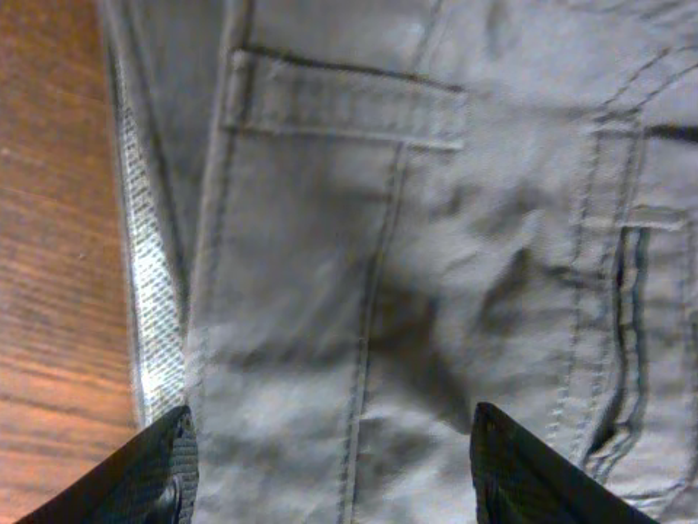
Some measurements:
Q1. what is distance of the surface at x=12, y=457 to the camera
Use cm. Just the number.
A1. 10.8

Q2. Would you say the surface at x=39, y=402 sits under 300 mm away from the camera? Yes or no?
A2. yes

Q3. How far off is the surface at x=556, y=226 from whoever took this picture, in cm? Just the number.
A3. 13.5

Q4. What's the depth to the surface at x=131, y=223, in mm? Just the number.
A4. 104

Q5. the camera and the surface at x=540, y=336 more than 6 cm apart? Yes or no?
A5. yes

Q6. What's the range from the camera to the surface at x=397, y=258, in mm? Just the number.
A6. 123

